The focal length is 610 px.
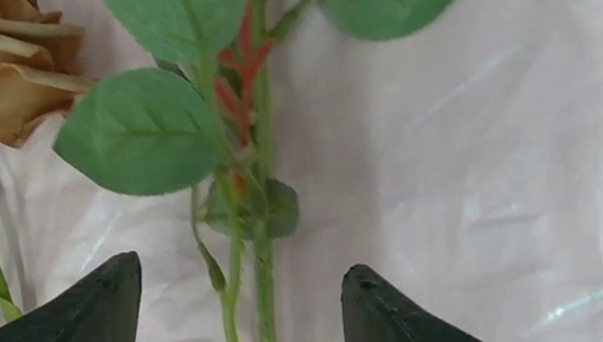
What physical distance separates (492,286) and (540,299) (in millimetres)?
13

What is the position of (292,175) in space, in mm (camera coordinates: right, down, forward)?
(-3, 2, 181)

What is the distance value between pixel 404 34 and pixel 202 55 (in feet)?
0.22

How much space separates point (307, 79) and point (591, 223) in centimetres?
8.7

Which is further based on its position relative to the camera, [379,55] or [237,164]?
[379,55]

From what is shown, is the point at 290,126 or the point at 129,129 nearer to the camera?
the point at 129,129

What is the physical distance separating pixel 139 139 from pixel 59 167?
60 mm

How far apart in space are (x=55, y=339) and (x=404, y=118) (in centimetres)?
11.7

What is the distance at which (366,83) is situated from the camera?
17.8 cm

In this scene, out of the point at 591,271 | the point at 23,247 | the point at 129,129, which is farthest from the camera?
the point at 23,247

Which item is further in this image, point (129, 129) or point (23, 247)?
point (23, 247)

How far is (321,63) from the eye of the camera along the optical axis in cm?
17.9

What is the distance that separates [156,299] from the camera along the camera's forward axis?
0.19 meters

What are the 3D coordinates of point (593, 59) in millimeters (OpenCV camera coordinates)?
(77, -29, 170)

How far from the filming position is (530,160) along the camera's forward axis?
6.76 inches

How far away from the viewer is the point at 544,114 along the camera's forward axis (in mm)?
171

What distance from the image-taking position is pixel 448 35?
174mm

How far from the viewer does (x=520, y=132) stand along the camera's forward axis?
17.2 centimetres

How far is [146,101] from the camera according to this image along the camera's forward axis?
0.464 feet

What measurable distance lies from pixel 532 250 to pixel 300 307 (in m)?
0.07

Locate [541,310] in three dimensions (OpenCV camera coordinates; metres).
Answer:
(0.066, 0.039, 0.172)

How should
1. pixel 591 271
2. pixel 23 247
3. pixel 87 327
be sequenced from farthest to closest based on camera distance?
pixel 23 247
pixel 591 271
pixel 87 327

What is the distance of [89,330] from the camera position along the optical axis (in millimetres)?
101
